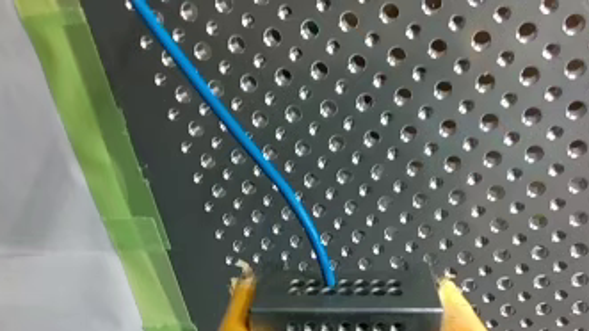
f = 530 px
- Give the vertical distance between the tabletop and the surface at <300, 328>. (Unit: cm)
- approx. 17.8 centimeters
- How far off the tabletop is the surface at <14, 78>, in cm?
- approx. 0.0 centimeters
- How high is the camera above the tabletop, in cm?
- approx. 25.6 centimeters
